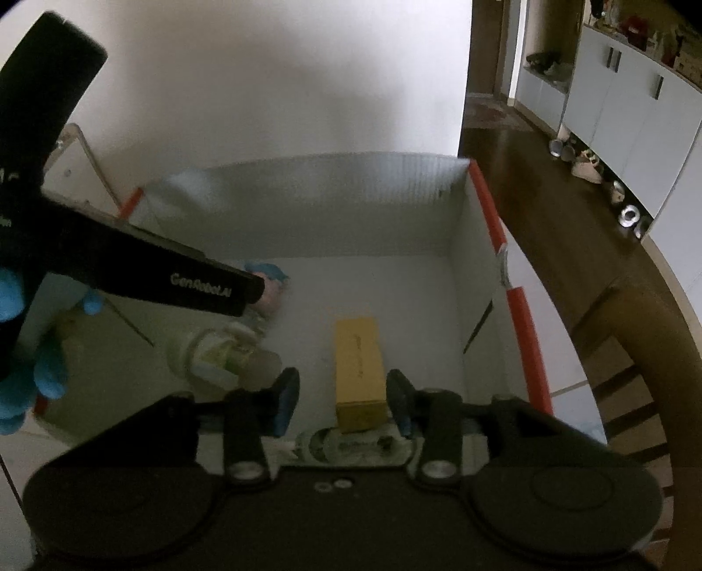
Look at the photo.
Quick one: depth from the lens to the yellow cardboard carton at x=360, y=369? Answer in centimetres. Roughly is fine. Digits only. 20
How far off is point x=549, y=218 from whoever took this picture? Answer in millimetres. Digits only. 1388
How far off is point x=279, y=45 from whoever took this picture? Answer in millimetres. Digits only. 693
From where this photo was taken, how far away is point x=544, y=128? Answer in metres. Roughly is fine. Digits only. 1.86
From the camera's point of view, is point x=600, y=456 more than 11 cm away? no
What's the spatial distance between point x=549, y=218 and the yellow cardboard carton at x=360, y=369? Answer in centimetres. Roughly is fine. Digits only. 164
